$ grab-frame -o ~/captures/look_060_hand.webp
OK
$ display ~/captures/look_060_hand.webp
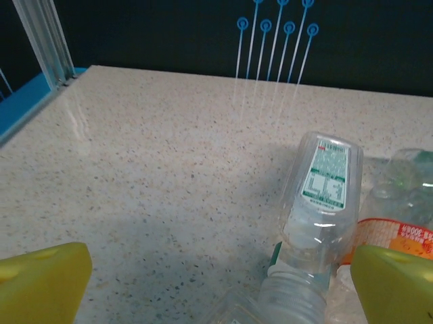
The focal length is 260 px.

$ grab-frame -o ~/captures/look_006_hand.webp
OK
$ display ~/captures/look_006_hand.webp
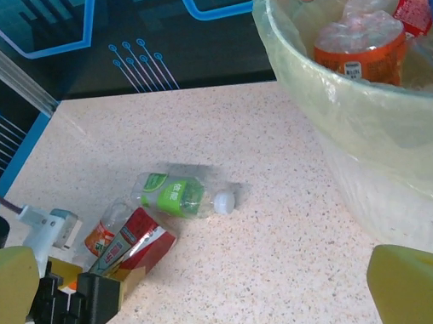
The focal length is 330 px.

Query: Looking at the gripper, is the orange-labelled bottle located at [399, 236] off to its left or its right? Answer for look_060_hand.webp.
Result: right
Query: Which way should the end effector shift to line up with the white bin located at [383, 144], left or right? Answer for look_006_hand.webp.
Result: right
